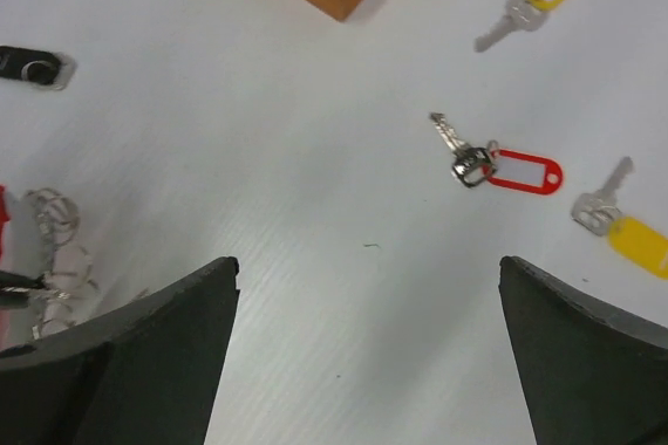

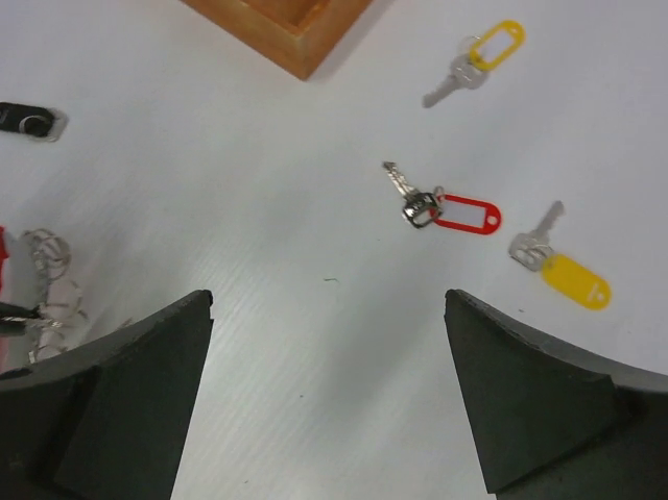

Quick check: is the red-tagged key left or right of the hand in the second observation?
right
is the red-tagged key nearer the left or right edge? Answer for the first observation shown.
right
